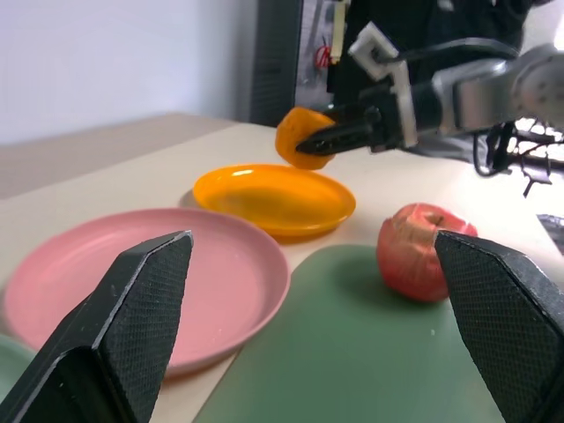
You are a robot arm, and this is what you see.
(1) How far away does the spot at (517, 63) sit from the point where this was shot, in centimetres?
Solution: approximately 29 centimetres
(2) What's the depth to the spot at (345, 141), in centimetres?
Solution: approximately 34 centimetres
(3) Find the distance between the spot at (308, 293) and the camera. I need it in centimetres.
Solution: approximately 28 centimetres
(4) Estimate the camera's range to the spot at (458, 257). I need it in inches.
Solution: approximately 3 inches
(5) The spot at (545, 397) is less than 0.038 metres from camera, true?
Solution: no
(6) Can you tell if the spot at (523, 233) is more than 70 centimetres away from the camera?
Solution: no
